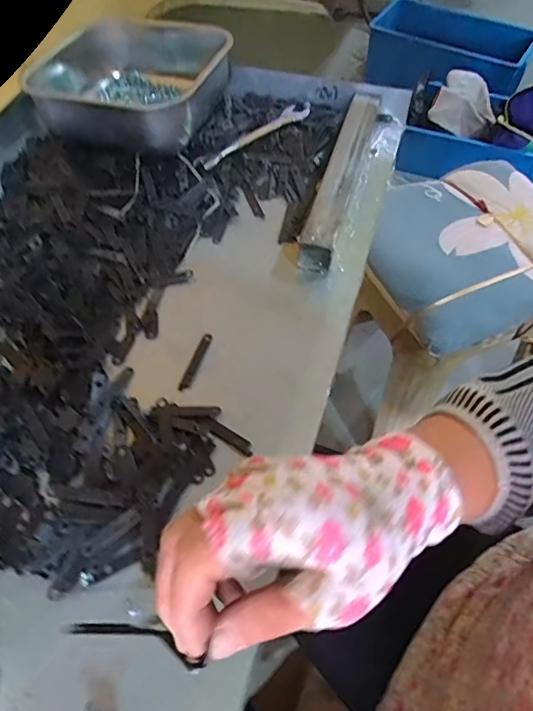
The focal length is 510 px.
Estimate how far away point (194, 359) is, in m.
0.393
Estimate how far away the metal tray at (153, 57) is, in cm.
52.7
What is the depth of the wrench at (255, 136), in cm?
54.5
